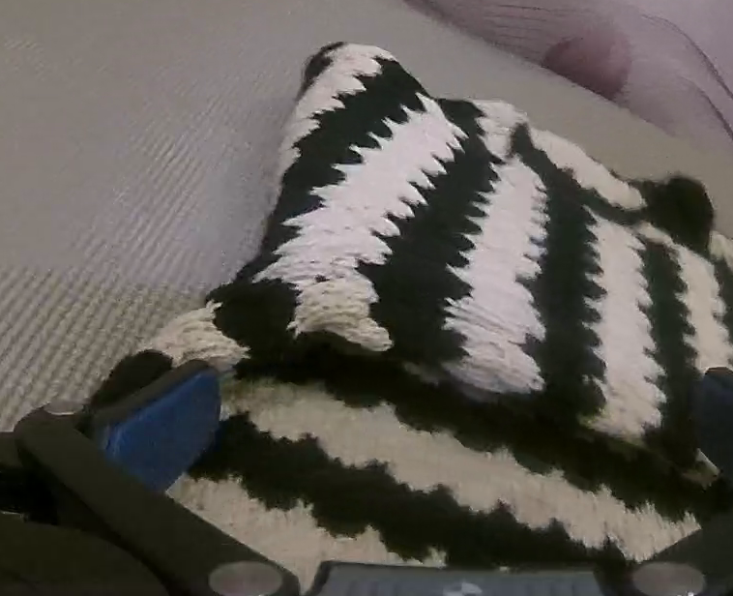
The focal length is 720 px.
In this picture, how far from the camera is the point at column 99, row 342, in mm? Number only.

153

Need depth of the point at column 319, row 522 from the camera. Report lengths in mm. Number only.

136

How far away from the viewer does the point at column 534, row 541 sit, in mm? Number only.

154

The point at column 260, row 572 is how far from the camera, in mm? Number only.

66

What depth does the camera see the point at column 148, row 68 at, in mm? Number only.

250

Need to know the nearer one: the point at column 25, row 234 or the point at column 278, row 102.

point at column 25, row 234

